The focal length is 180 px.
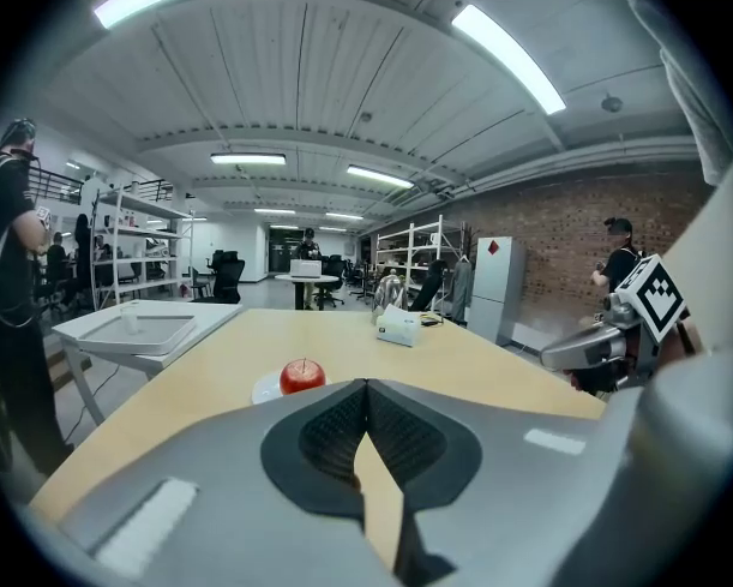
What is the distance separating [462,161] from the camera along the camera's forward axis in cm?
241.9

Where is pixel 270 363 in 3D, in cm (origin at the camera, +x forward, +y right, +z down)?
(38.9, -23.1, 16.8)

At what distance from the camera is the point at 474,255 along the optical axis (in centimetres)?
283.0

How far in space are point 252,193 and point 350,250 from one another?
10.444 ft

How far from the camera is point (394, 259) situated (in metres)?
5.095

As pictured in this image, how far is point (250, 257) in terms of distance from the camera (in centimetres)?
476.1

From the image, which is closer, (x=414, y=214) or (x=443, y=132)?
(x=443, y=132)

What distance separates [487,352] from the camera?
1.743 feet

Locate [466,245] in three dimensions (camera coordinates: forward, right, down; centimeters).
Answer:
(310.5, 186.7, -90.1)

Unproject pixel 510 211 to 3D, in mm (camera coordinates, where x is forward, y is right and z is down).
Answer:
(2276, 2263, -1282)

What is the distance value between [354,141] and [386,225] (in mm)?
3226

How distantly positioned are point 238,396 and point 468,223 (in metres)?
3.860

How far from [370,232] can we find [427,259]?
2134 mm

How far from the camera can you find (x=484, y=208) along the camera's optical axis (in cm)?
272.1

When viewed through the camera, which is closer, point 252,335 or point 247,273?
point 252,335

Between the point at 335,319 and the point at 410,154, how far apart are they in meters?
3.043

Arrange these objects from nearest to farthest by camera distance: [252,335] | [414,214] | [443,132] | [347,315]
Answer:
1. [252,335]
2. [347,315]
3. [443,132]
4. [414,214]

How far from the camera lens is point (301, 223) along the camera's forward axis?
4867mm

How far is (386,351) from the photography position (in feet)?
1.710

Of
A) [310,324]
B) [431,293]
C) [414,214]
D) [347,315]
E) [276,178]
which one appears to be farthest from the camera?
[414,214]

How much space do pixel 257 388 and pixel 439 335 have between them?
0.623m

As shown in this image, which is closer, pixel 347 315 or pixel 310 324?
pixel 310 324

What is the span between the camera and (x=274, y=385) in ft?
1.003
